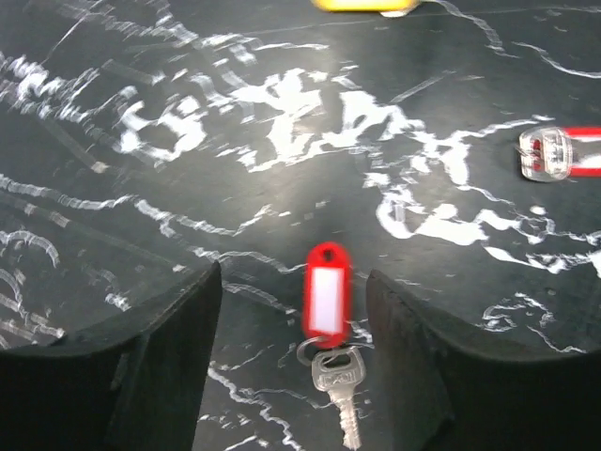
1. Depth to the surface at (x=512, y=69), please.
16.9 cm
2. Now find how far the red tag at pixel (x=326, y=296) is from the surface at (x=513, y=134).
11.6 cm
3. Estimate depth: the red tag at pixel (x=326, y=296).
17.1 cm
4. quick q: the surface at (x=513, y=134) under 29 cm from the cam?
yes
